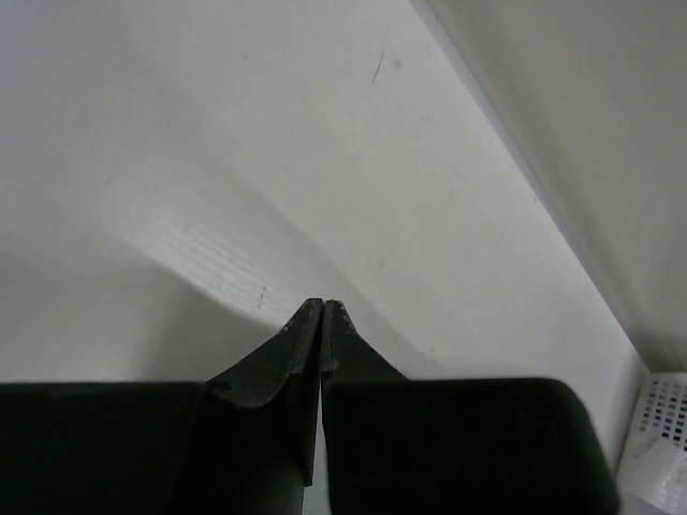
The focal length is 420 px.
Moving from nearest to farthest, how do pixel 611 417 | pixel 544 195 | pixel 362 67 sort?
pixel 362 67 → pixel 544 195 → pixel 611 417

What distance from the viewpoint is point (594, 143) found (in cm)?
37.4

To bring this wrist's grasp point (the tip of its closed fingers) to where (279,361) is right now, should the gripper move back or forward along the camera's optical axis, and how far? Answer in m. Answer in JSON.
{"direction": "back", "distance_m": 0.060}

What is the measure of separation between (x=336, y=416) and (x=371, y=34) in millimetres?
305

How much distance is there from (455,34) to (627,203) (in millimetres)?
246

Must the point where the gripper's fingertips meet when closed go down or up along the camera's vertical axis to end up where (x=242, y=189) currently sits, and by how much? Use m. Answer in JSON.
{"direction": "up", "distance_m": 0.059}

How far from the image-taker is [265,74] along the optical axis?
241mm

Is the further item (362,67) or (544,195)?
(544,195)

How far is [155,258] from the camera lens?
0.694 feet

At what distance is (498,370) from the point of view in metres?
0.404

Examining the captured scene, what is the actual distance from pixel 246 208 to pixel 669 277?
50.9 cm

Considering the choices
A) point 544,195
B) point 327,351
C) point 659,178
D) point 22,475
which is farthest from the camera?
point 544,195

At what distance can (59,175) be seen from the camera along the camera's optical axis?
0.607ft

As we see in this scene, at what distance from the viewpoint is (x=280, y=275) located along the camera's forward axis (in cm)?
25.5

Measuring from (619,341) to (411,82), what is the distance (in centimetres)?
50.5

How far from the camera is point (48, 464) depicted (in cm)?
3.0

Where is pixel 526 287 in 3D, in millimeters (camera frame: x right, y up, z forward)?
(195, -24, 425)

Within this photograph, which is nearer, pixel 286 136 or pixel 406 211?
pixel 286 136

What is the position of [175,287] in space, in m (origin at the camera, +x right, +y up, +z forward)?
(-0.084, -0.012, 0.218)

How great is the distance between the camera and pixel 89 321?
19.6 cm

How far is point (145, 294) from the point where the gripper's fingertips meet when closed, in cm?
10.9

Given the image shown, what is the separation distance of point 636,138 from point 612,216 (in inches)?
4.63

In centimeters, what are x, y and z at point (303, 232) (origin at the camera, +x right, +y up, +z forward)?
(-2.0, 2.0, 26.2)

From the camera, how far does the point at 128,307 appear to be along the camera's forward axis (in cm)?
20.5

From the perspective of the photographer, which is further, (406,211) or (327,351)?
(406,211)

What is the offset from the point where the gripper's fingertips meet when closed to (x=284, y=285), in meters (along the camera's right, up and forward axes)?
(-0.026, 0.003, 0.108)
